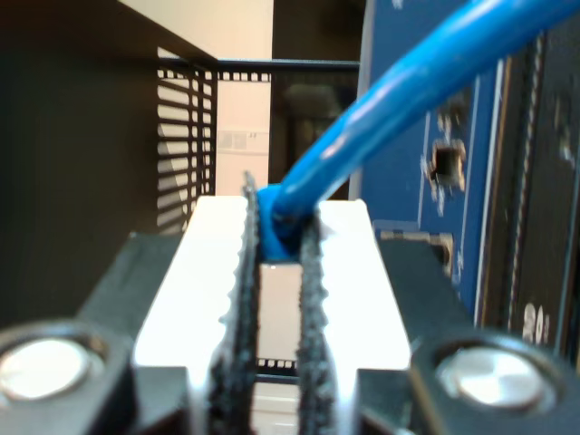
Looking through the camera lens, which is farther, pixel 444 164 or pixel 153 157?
pixel 153 157

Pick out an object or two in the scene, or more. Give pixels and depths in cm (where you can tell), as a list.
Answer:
- blue panel (458, 182): 20.2 cm
- cable (399, 99)

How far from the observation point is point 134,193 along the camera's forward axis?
1.324 feet

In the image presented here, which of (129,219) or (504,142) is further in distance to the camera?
(129,219)

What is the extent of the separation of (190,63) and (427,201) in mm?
398

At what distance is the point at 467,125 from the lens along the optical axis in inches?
7.85

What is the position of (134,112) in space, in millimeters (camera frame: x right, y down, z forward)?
(-117, -74, 401)

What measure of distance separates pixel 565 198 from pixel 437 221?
43 mm

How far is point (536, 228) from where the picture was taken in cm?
19.3

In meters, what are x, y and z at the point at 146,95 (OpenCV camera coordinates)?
(-0.115, -0.092, 0.424)

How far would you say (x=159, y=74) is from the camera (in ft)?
1.480

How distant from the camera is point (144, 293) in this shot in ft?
0.262

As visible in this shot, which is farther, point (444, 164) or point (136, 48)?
point (136, 48)

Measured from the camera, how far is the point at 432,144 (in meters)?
0.202

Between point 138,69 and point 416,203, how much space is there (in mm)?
278

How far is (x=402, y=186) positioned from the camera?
0.205 meters

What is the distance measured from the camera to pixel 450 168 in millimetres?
202
